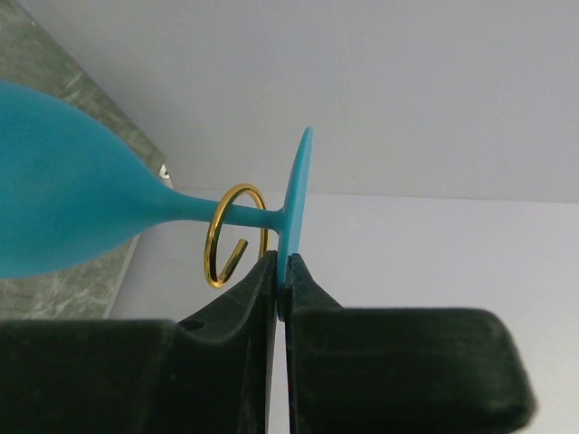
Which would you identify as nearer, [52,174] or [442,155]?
[52,174]

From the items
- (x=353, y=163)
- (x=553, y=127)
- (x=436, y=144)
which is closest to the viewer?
(x=553, y=127)

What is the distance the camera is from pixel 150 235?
52.6 cm

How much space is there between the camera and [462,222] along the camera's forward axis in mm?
424

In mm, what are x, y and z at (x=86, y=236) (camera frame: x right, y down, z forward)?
(-78, 8, 132)

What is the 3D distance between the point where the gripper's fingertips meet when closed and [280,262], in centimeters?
1.9

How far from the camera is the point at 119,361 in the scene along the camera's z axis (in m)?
0.031

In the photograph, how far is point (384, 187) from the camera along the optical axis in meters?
0.450

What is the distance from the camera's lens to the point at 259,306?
0.087 m

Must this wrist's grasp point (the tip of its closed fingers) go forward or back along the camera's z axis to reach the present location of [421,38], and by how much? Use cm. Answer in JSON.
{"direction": "forward", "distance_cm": 12.7}

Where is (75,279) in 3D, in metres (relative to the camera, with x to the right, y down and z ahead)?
(-0.248, 0.073, 0.395)

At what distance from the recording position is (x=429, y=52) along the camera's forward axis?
285 millimetres

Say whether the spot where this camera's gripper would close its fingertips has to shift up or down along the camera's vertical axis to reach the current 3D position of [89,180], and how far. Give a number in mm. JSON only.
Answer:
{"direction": "up", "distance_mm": 29}

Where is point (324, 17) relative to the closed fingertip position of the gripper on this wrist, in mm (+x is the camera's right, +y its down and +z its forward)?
(25, -172, 129)

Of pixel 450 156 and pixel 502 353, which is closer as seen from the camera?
pixel 502 353

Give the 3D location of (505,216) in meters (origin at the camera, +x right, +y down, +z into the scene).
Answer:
(0.245, 0.002, 0.414)

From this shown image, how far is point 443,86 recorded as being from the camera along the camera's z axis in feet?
1.019

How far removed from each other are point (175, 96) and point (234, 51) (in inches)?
4.21

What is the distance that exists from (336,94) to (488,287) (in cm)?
26.3

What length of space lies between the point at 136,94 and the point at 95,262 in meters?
0.204

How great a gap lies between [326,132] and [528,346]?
0.302 m

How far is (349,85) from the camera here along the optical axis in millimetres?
333

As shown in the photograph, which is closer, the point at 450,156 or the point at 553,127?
the point at 553,127

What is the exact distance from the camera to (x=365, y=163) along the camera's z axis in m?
0.422

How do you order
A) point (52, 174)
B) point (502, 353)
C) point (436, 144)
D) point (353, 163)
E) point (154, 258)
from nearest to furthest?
point (502, 353) < point (52, 174) < point (436, 144) < point (353, 163) < point (154, 258)

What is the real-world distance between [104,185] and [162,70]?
0.935 feet
